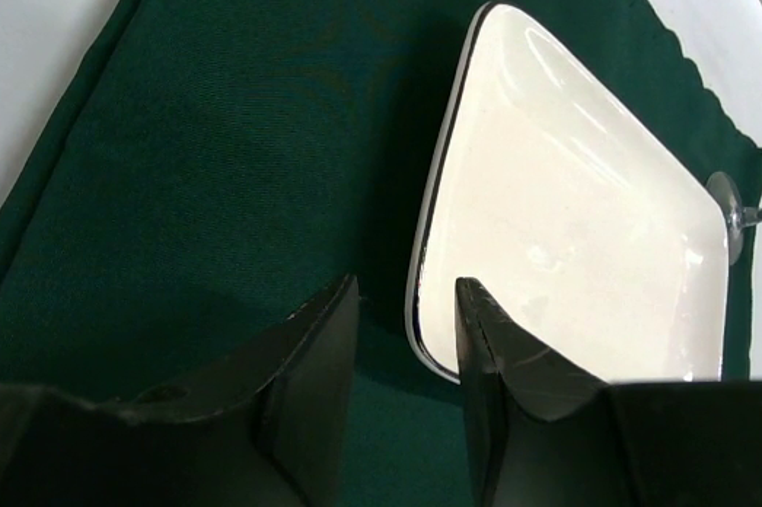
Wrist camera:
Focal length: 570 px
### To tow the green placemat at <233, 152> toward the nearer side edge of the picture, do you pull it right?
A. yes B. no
B. no

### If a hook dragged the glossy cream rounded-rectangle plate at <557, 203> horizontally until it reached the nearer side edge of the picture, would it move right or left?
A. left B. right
B. right

